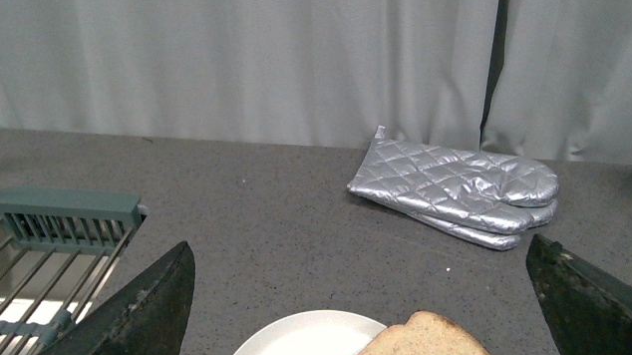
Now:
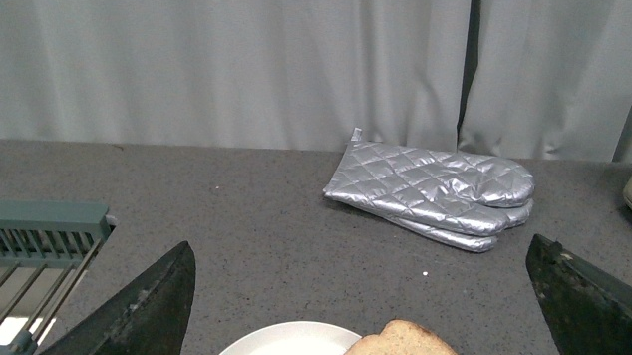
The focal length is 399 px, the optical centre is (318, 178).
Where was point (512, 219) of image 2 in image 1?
[536, 219]
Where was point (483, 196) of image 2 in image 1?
[507, 195]
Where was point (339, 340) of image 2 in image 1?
[364, 329]
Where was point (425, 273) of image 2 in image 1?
[448, 269]
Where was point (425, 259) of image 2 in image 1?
[447, 255]
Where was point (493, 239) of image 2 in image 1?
[517, 238]
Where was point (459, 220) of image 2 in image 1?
[482, 218]
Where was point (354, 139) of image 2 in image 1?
[377, 136]
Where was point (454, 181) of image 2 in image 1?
[477, 180]
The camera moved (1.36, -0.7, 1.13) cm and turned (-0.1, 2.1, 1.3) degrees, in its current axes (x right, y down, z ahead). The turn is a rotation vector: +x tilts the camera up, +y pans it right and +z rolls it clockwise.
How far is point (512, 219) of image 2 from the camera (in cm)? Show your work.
Match in image 1: (536, 219)
Lens distortion: small
With the camera's turn undone = (536, 219) rotated by (0.1, -2.1, -1.3) degrees = (518, 213)
Shift in x = 518 - 512 = 6 px, too small to triangulate
Estimated depth ~ 48.4 cm
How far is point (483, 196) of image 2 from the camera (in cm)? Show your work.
Match in image 1: (507, 195)
Lens distortion: small
With the camera's turn undone = (507, 195) rotated by (0.1, -2.1, -1.3) degrees = (490, 190)
Shift in x = 490 - 483 = 7 px, too small to triangulate
Estimated depth ~ 49.6 cm
